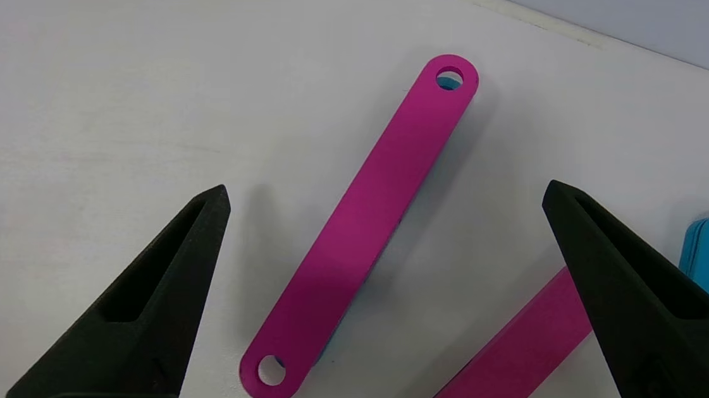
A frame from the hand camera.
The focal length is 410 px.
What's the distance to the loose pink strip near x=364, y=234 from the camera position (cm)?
about 13 cm

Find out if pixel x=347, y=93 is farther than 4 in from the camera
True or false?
true

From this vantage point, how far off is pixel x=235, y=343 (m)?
about 0.14 m

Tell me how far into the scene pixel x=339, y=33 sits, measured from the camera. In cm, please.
about 17 cm

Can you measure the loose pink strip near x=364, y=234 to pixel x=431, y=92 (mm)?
about 55 mm

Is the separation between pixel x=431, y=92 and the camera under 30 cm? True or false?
true

